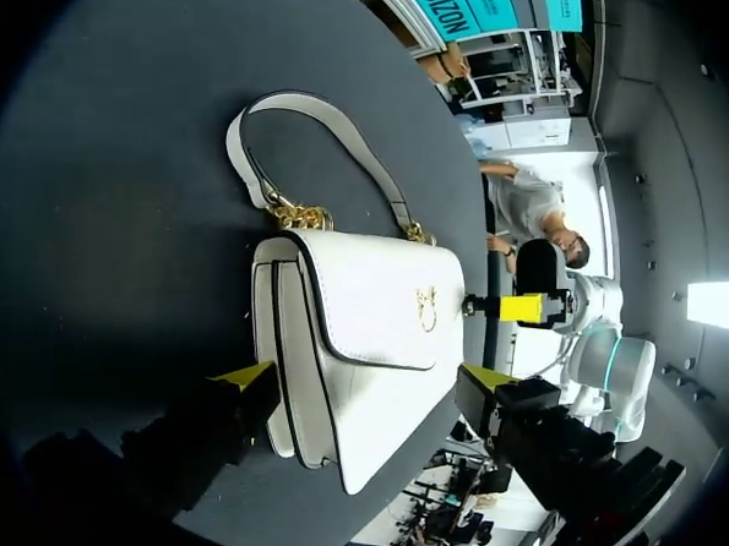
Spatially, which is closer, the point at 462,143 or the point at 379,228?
the point at 379,228

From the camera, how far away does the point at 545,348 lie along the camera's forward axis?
350.7 cm

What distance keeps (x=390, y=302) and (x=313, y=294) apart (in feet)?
0.164

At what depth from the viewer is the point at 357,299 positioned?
0.373 ft

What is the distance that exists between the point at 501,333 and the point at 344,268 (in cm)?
122.0

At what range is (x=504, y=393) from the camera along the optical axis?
0.227ft

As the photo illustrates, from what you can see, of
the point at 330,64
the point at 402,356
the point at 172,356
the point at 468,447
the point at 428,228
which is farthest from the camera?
the point at 468,447

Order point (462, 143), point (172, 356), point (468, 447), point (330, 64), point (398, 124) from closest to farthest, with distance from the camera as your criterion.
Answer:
point (172, 356), point (330, 64), point (398, 124), point (462, 143), point (468, 447)

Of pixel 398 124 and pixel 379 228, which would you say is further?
pixel 398 124

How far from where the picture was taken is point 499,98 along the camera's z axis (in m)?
2.555

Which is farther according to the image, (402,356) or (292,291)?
(402,356)

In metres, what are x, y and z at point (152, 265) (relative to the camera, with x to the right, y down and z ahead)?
(-0.090, -0.004, 0.083)

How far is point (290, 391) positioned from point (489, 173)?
157.8 centimetres

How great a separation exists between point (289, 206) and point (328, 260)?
4.4cm

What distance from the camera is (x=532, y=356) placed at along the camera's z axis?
142.54 inches

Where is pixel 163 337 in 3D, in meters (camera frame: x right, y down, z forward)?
(-0.088, 0.028, 0.086)

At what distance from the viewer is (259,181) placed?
0.115m

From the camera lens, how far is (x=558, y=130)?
2.744m

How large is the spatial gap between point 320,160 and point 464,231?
1.277 ft

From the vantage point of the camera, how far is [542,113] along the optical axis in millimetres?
2588

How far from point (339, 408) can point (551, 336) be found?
4.749 meters

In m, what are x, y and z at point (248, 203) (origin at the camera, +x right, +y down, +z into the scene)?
(-0.061, -0.036, 0.123)

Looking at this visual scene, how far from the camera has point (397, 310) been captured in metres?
0.139
